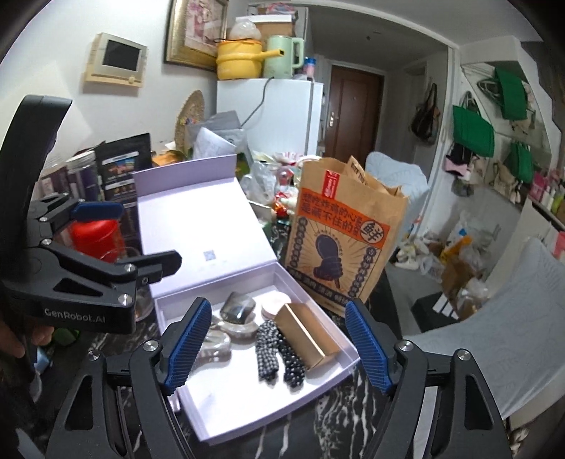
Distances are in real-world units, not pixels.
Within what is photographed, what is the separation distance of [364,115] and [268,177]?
3.573 metres

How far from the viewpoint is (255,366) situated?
0.878 ft

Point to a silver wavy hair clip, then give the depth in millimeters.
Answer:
(215, 345), 255 millimeters

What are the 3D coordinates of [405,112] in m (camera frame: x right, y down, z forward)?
(1.582, -1.516, 2.213)

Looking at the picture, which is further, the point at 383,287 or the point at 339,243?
the point at 383,287

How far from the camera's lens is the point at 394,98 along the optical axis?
2535mm

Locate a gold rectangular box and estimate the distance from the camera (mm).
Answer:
(306, 334), 265 mm

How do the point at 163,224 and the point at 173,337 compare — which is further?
the point at 163,224

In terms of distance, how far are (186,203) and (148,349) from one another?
371mm

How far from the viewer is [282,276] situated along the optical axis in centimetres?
37.9

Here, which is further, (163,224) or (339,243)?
(163,224)

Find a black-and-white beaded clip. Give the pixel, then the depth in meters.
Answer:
[268, 353], 0.259 meters

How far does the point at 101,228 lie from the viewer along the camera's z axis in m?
0.286

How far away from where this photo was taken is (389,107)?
9.176 ft

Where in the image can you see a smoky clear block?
(238,307)

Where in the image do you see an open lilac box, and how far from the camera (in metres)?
[247, 401], 0.220 metres

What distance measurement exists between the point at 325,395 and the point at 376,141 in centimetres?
396.4

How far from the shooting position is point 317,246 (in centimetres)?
34.1

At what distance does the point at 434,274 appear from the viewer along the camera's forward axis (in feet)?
5.049

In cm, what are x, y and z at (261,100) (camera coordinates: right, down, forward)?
(-9.6, -59.9, 89.4)

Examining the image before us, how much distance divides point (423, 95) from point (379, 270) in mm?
2493

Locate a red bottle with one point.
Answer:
(92,236)

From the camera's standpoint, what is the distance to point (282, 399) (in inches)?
8.86
